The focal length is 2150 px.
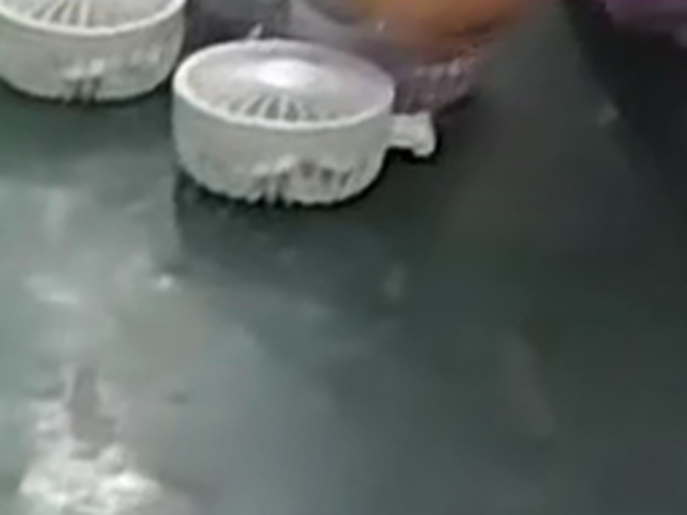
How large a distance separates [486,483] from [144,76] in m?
0.298

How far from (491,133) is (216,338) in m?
0.200

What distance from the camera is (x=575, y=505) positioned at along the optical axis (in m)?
0.724

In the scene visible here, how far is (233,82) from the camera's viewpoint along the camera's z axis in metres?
0.857

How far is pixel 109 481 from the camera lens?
700 millimetres

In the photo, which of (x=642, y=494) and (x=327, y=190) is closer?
(x=642, y=494)

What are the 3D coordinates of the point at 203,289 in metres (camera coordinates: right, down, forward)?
(-0.052, 0.012, 0.803)

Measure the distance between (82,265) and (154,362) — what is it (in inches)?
2.57

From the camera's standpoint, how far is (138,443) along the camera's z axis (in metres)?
0.723

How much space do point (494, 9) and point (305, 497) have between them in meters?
0.228

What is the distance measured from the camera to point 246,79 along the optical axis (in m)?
0.858

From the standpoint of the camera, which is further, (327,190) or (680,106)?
(680,106)

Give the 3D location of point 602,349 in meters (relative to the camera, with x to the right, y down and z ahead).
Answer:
(0.092, 0.033, 0.790)

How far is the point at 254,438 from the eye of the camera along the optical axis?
730 mm

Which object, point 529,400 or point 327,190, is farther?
point 327,190

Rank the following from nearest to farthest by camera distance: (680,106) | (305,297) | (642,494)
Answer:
(642,494)
(305,297)
(680,106)

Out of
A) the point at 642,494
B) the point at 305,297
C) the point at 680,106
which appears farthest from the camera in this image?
the point at 680,106

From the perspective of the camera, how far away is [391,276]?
2.701ft

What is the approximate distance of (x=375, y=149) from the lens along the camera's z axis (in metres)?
0.868

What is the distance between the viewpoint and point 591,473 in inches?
29.08

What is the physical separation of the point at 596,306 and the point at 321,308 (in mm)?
103

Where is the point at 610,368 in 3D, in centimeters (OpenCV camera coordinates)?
(9.4, 4.0, 78.3)

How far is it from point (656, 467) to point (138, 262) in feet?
0.672
